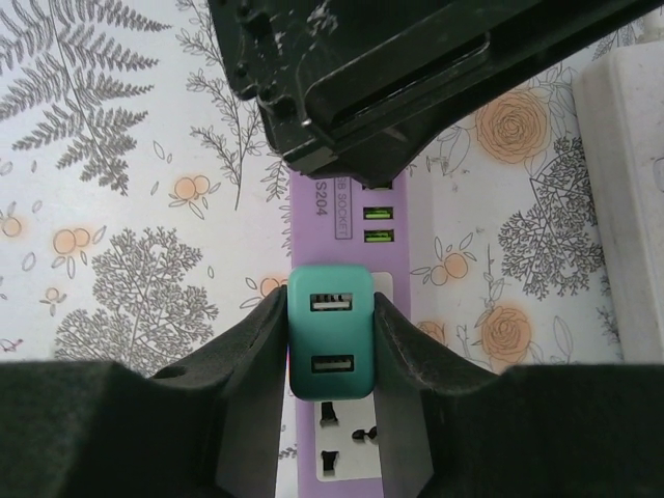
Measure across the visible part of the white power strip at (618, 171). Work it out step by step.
Actual span ≈ 13.5 cm
Opposite edges: (618, 49), (618, 330)
Span in pixels = 330 - 49 = 281 px
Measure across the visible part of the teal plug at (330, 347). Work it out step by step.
Actual span ≈ 4.0 cm
Opposite edges: (330, 266), (330, 399)
Span in pixels = 399 - 266 = 133 px
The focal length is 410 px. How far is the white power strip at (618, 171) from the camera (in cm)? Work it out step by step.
Distance = focal length · actual span / span in pixels = 410 · 13.5 / 281 = 19.7 cm
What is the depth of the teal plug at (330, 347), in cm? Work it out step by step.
Distance = focal length · actual span / span in pixels = 410 · 4.0 / 133 = 12.3 cm
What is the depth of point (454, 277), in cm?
20.3
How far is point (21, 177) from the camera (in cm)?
18.6
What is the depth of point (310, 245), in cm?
16.3
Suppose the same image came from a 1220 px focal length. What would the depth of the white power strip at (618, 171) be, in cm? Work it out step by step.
Distance = focal length · actual span / span in pixels = 1220 · 13.5 / 281 = 58.6 cm
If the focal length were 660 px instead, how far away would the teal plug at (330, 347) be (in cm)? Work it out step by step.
Distance = focal length · actual span / span in pixels = 660 · 4.0 / 133 = 19.8 cm
